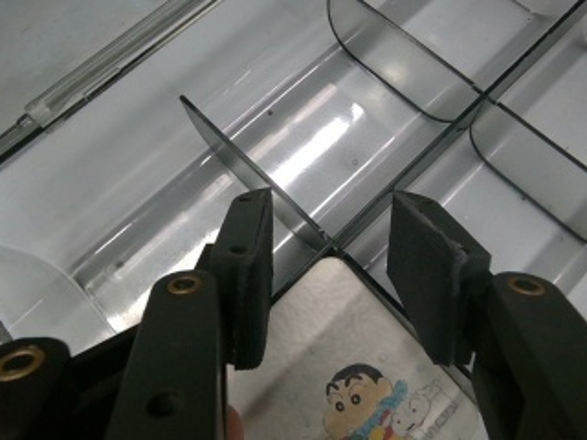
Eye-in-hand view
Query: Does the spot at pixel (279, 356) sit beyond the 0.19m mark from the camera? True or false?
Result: false
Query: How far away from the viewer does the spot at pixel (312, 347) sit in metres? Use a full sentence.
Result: The distance from the camera to the spot at pixel (312, 347) is 0.090m.
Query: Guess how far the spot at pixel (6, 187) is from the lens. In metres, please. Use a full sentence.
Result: Along the camera's viewing axis, the spot at pixel (6, 187) is 0.134m out.
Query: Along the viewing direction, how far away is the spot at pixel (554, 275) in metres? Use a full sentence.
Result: The distance from the camera to the spot at pixel (554, 275) is 0.113m.
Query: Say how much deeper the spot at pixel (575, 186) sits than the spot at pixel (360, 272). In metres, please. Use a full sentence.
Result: The additional distance from the camera to the spot at pixel (575, 186), beyond the spot at pixel (360, 272), is 0.024m.
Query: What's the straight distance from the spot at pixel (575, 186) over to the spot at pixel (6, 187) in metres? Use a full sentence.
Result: The actual distance between the spot at pixel (575, 186) and the spot at pixel (6, 187) is close to 0.182m.
